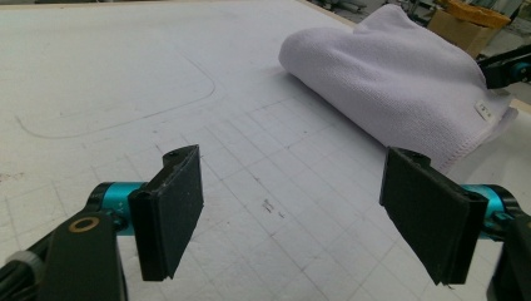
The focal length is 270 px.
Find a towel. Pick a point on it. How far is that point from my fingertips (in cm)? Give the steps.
Where the fingertips would meet: pixel (288, 168), depth ≈ 11.4 cm
Towel: pixel (401, 80), depth ≈ 23.4 cm
Ahead = object depth − fingertip depth = 23.4 − 11.4 = 12.0 cm
Right of the fingertips ≈ 10.7 cm
Down from the fingertips ≈ -6.7 cm
Distance = √(ahead² + right² + down²) = √(12.0² + 10.7² + (-6.7)²) = 17.4 cm
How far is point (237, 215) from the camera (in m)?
0.156
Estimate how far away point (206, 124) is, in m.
0.207
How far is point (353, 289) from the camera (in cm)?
13.7
